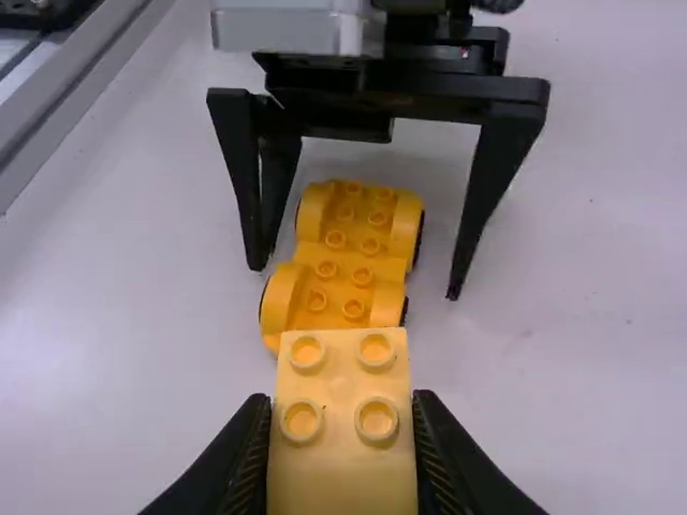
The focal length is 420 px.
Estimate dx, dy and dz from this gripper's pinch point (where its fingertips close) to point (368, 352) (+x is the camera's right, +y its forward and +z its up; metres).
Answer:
(0.005, 0.006, 0.013)

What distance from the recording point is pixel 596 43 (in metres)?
0.304

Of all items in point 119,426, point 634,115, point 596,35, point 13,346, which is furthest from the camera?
point 596,35

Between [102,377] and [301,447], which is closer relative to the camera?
[301,447]

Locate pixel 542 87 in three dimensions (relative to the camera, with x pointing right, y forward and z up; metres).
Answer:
(0.068, 0.144, 0.060)

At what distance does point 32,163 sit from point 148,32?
0.155m

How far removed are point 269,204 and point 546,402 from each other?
15.1 cm

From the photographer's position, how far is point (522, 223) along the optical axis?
22.1 centimetres

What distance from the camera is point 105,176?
10.06 inches

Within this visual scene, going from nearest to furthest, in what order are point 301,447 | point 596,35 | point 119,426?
point 301,447, point 119,426, point 596,35

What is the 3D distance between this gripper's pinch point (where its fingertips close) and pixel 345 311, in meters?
0.078

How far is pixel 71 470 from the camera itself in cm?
16.7

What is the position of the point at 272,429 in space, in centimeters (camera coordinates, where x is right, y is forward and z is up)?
(-1.5, 8.8, -3.5)

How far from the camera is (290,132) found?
210mm

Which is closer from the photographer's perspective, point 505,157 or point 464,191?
point 505,157

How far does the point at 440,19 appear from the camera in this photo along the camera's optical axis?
15.3 centimetres

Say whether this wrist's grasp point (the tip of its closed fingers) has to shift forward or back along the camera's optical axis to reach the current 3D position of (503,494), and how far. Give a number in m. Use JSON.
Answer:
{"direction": "back", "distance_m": 0.040}

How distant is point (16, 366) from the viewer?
0.632 ft

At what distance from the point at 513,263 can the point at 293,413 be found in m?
0.153

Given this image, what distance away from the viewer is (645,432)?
0.536ft

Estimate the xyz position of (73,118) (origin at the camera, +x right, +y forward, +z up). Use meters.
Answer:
(-0.182, 0.279, 0.097)

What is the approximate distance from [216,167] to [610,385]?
9.15 inches

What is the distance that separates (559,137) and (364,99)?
0.148 meters

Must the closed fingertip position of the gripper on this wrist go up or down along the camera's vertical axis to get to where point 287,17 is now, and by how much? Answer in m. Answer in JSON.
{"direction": "up", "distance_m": 0.097}

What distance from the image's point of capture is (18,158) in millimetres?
247

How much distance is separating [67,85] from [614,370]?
13.78 inches

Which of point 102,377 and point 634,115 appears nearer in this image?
point 102,377
